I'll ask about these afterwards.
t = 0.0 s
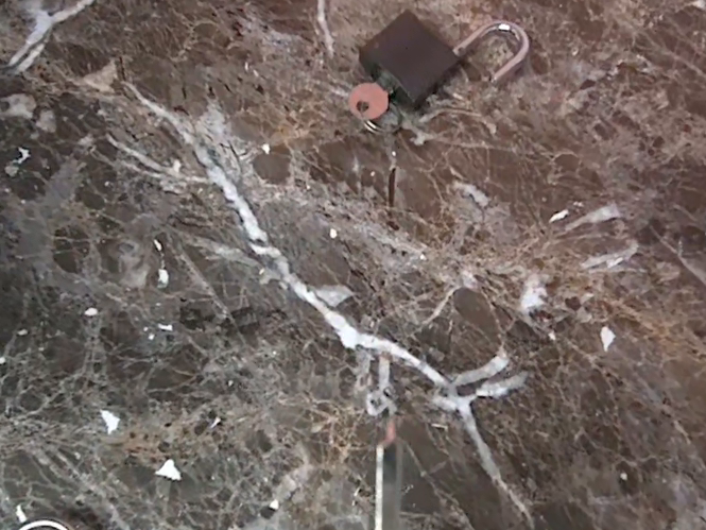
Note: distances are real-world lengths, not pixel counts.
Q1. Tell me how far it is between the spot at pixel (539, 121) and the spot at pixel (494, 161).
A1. Just about 2.7 centimeters.

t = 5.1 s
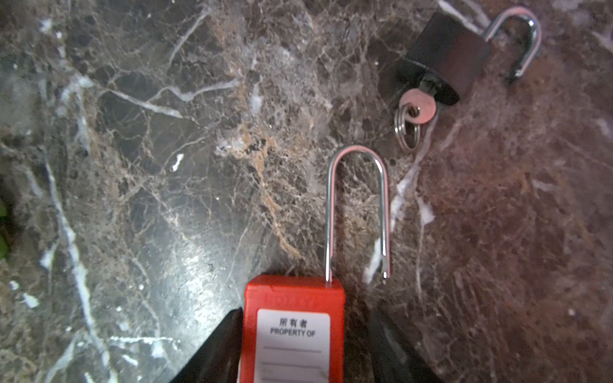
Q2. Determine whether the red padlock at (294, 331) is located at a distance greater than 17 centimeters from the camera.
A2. No

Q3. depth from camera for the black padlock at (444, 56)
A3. Somewhere near 9.8 centimeters.

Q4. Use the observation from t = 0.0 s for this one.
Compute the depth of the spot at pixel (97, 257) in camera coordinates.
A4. It's about 28.3 centimeters away.

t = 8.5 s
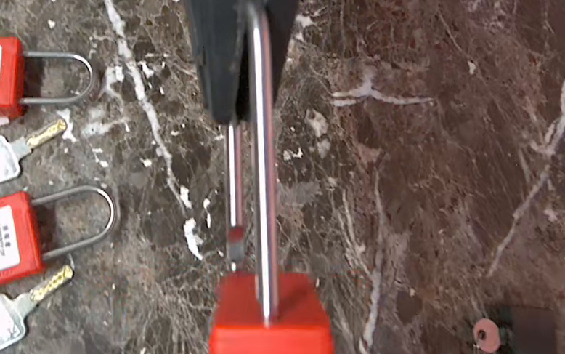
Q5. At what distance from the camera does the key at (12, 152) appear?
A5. Its depth is about 25.6 centimeters.

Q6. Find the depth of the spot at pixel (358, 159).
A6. Approximately 31.6 centimeters.

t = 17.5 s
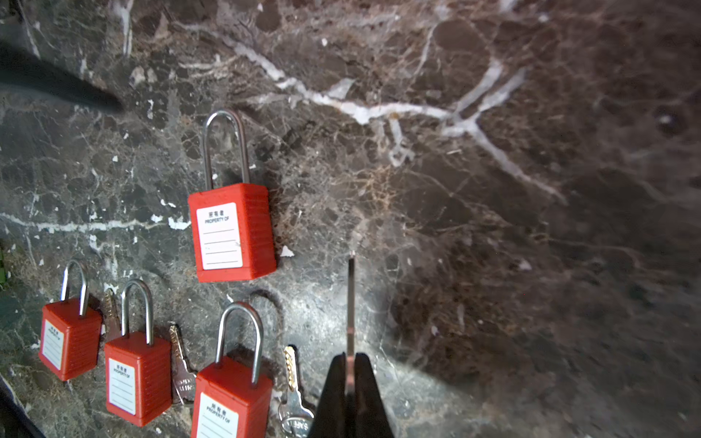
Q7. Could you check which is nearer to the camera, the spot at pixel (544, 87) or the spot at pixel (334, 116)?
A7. It looks like the spot at pixel (544, 87) is nearer.

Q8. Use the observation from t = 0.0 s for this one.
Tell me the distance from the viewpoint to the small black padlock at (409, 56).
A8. The depth is 30.4 centimeters.

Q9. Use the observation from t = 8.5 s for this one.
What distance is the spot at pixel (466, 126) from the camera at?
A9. Its depth is about 34.3 centimeters.

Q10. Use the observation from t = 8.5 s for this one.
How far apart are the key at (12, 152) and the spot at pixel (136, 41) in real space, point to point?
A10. I get 9.4 centimeters.

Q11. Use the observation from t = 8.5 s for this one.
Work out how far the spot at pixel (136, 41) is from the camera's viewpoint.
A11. I'd estimate 28.8 centimeters.

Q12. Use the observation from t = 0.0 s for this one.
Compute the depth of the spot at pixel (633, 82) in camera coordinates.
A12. About 30.9 centimeters.

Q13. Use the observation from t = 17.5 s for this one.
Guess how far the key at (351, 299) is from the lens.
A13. About 11.0 centimeters.

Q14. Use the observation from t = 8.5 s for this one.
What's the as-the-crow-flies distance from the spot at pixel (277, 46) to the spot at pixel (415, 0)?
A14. Estimated: 28.5 centimeters.

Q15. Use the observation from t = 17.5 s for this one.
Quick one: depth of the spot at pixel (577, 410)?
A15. Looks like 9.5 centimeters.

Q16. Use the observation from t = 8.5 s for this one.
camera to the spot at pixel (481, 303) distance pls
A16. Maybe 32.1 centimeters.

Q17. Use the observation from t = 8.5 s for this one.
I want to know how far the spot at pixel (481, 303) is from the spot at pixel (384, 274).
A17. Around 6.2 centimeters, point to point.

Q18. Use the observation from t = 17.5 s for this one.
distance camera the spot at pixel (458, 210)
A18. It's 10.6 centimeters away.

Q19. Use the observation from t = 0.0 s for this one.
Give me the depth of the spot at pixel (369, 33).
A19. Depth: 32.4 centimeters.

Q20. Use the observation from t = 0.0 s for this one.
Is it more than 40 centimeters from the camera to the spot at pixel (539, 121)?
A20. No

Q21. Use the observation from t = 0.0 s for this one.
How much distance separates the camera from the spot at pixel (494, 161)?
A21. Estimated at 29.4 centimeters.

